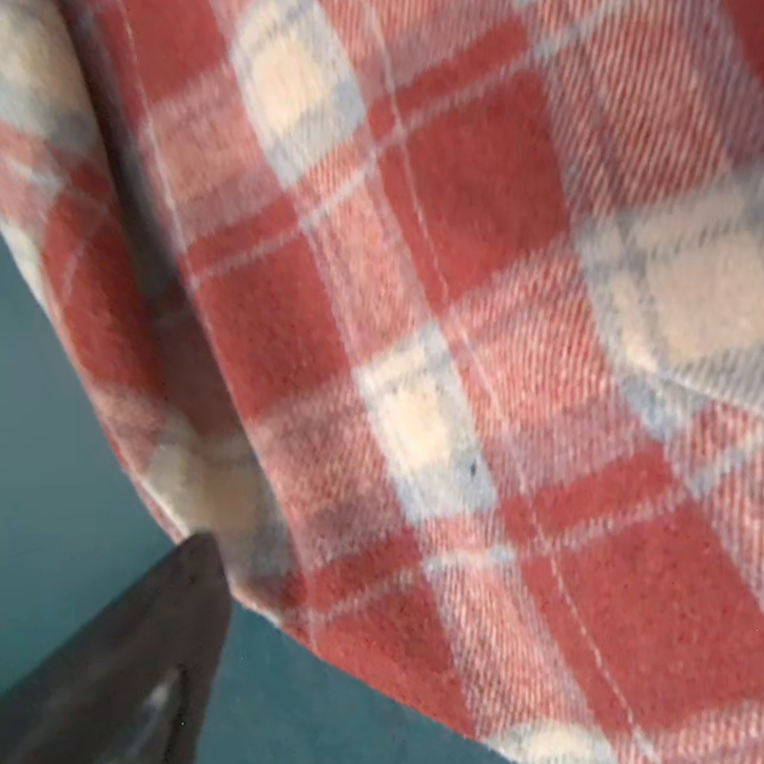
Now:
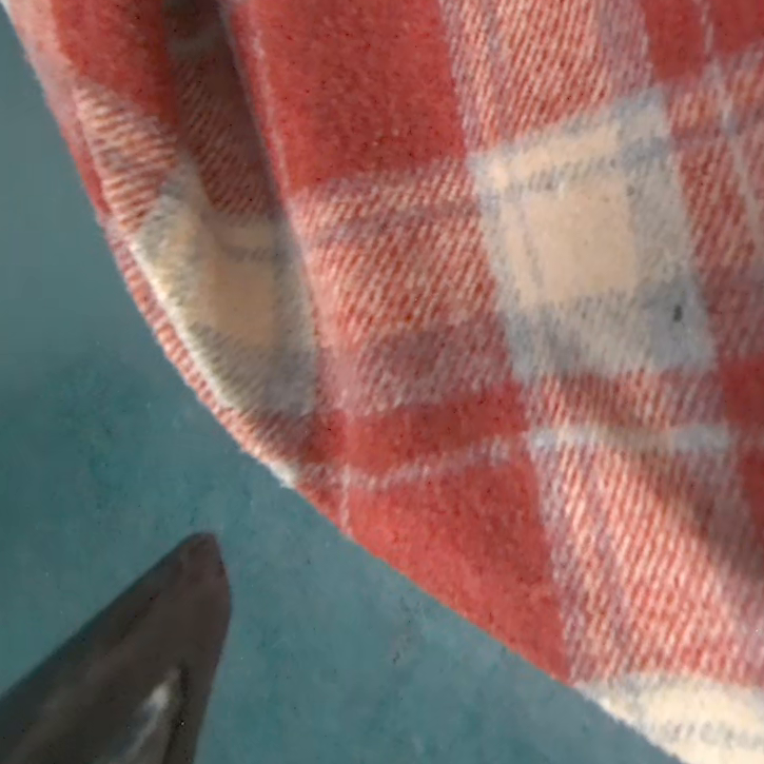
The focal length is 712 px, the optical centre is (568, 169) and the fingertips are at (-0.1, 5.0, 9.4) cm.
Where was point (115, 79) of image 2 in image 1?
[115, 376]
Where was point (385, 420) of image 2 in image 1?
[323, 572]
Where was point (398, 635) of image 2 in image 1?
[391, 722]
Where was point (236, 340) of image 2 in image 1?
[227, 532]
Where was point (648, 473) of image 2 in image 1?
[489, 581]
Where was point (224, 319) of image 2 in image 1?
[216, 519]
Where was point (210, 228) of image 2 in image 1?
[199, 454]
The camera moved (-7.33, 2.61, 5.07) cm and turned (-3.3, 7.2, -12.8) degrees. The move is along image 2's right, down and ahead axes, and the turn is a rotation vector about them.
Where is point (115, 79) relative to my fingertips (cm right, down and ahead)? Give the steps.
Same point in image 1: (115, 376)
Lens distortion: small
With the camera's turn undone = (115, 376) rotated by (3.3, -7.2, 12.8) degrees = (-50, 226)
Shift in x = -50 - 115 = -165 px
Pixels from centre = -50 - 568 = -618 px
Depth = (focal length * move right - pixels from centre * move ahead) / shift = (712 * (-7.33) - (-618) * 5.07) / (-165) = (-5218.96 - (-3133.26)) / (-165) = -2085.7 / (-165) = 12.6 cm
Right of the camera = (x - centre x) * depth / focal length = (115 - 568) * 12.6 / 712 = -8.0 cm
Down from the camera = (y - centre y) * depth / focal length = (79 - 169) * 12.6 / 712 = -1.6 cm
From the fingertips = (right, down, depth) - fingertips = (-8.0, -1.6, 12.6) - (-0.1, 5.0, 9.4) = (-7.9, -6.6, 3.2) cm
Between the fingers? no
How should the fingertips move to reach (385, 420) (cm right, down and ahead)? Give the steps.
Same point in image 1: (323, 572)
Lens distortion: small
With the camera's turn undone = (323, 572) rotated by (3.3, -7.2, 12.8) degrees = (144, 467)
Shift in x = 144 - 385 = -241 px
Pixels from centre = 144 - 568 = -424 px
Depth = (focal length * move right - pixels from centre * move ahead) / shift = (712 * (-7.33) - (-424) * 5.07) / (-241) = (-5218.96 - (-2149.68)) / (-241) = -3069.28 / (-241) = 12.7 cm
Right of the camera ≈ -3.3 cm
Down from the camera ≈ 4.2 cm
From the fingertips = (right, down, depth) - fingertips = (-3.3, 4.2, 12.7) - (-0.1, 5.0, 9.4) = (-3.2, -0.8, 3.3) cm
Between the fingers? no
